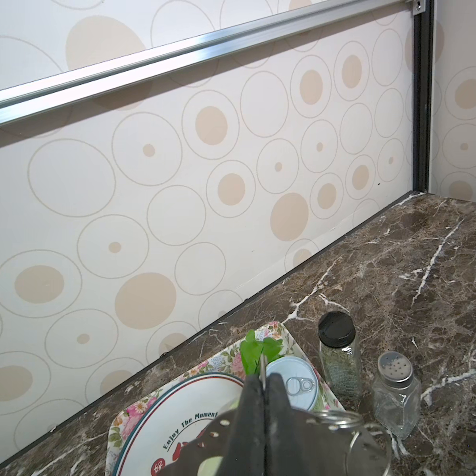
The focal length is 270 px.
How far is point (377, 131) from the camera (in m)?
0.66
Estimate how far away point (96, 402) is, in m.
0.48
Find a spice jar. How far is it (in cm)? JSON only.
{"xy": [338, 349], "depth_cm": 30.4}
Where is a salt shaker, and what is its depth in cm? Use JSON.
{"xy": [396, 387], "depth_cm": 26.5}
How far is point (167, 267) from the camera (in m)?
0.49
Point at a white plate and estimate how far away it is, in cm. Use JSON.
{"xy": [182, 412], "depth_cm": 38.0}
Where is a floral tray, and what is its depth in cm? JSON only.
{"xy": [224, 362], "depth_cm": 43.3}
